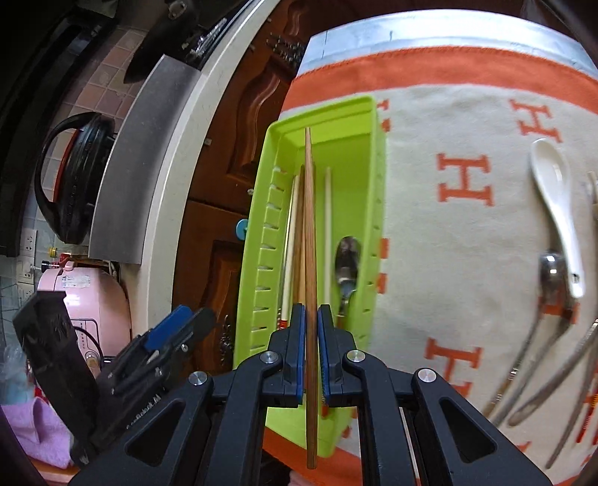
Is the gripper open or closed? Closed on a chopstick
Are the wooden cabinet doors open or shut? The wooden cabinet doors are shut.
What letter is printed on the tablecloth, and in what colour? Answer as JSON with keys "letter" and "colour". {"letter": "H", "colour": "orange"}
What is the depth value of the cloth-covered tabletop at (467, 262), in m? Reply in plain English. The depth is 0.140 m.
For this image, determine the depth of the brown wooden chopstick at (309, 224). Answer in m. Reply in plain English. The brown wooden chopstick at (309, 224) sits about 0.133 m away.
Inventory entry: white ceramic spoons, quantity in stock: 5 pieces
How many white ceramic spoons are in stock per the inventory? The inventory lists 5 pieces in stock.
